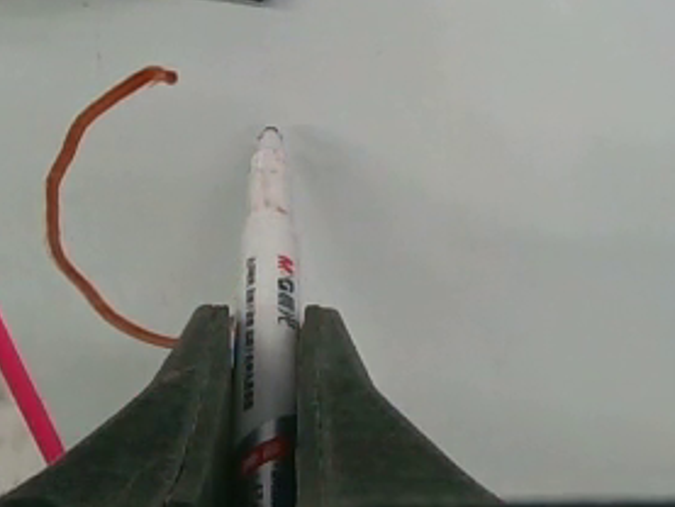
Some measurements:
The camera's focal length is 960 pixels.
Query: how far between the spot at <49, 32> and the spot at <510, 179>
[a] 5.2 centimetres
[b] 9.8 centimetres
[c] 18.7 centimetres
[d] 2.7 centimetres
Result: b
Query: Checking: how far is the spot at <456, 371> from my camera right now?
[a] 34.9 centimetres
[b] 21.8 centimetres
[c] 55.9 centimetres
Result: b
Query: Which lies at the greater depth: the spot at <213, 398> or the spot at <510, 179>?
[a] the spot at <213, 398>
[b] the spot at <510, 179>
Result: b
Query: What depth does the camera see the spot at <191, 457> at?
[a] 12.8 centimetres
[b] 8.7 centimetres
[c] 5.9 centimetres
Result: b
Query: Find the real distance, not the image one, between the spot at <191, 457> and the spot at <79, 42>.
[a] 19.1 centimetres
[b] 12.3 centimetres
Result: b
